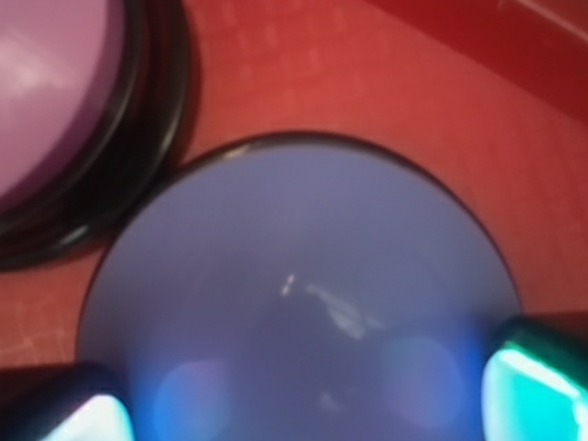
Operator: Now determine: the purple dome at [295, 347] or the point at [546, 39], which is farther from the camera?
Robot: The point at [546, 39].
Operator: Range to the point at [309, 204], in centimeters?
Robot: 7.0 cm.
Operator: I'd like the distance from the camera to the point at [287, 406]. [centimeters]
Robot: 6.8 cm.
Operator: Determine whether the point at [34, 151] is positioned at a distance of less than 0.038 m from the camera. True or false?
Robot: False.
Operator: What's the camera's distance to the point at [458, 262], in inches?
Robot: 2.7 in.
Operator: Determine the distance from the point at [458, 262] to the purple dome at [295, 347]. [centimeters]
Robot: 2.8 cm.
